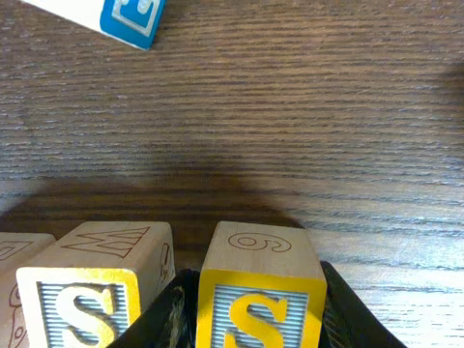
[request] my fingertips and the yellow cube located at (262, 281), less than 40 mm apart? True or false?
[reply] true
